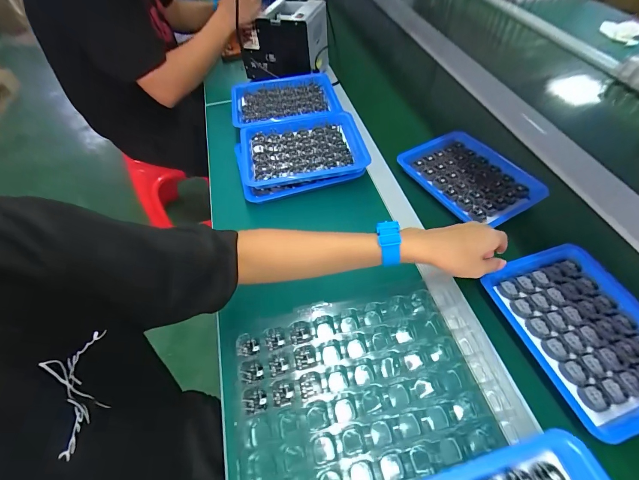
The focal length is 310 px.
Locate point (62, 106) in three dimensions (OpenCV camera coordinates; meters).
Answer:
(-1.658, -0.859, 2.007)

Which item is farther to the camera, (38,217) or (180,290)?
(180,290)

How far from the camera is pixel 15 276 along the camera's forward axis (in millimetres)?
186

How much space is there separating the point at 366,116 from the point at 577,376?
47.40 inches

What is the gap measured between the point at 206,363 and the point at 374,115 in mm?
1204

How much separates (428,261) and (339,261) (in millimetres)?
104

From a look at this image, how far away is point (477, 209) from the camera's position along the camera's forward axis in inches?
20.41

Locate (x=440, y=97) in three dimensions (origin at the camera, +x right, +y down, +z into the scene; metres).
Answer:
(0.582, -0.683, 1.494)

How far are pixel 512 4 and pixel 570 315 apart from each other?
1.086 metres

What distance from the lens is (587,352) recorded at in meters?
0.384

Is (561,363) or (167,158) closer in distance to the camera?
(561,363)

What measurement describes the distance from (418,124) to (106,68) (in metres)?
1.287

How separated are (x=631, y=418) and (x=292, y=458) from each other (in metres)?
0.369

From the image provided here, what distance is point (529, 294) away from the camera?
429 millimetres

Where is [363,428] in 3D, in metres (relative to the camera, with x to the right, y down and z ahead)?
(0.049, 0.209, 0.345)

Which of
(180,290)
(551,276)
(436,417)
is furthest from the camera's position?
(551,276)

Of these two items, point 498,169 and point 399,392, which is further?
point 498,169

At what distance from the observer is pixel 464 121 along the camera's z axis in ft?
5.204

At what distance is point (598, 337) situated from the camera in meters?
0.394

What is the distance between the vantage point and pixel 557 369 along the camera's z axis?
0.381 meters

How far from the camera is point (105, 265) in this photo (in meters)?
0.235

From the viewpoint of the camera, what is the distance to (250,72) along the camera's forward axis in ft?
2.610

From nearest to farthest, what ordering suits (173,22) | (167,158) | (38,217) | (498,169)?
1. (38,217)
2. (498,169)
3. (167,158)
4. (173,22)
